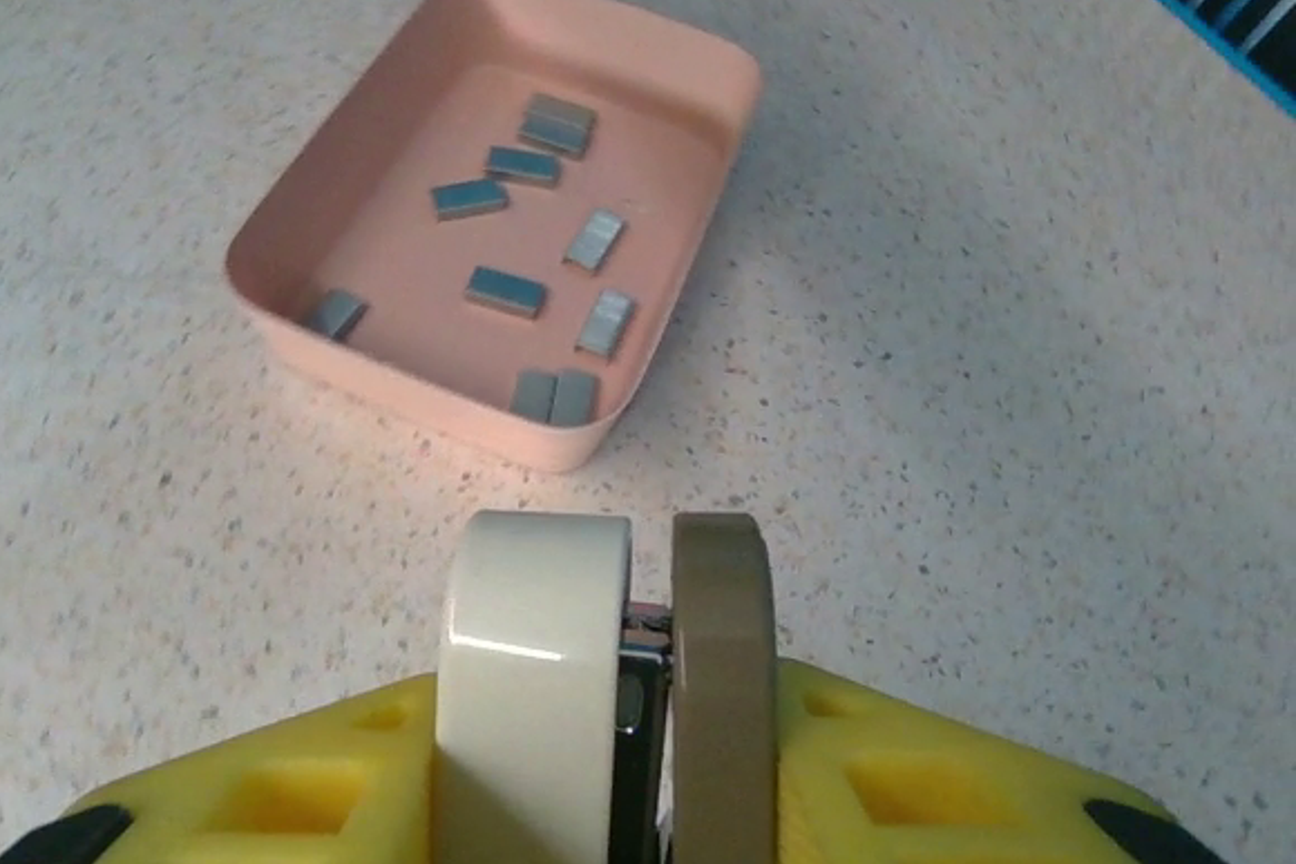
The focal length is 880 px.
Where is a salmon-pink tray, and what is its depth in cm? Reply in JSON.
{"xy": [423, 414], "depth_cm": 27.0}
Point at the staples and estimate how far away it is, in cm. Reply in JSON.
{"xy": [508, 293], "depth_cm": 30.7}
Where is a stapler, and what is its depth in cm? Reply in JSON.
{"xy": [537, 670], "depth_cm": 7.3}
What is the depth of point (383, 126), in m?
0.32
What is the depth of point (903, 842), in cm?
5.8
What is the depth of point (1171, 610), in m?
0.28
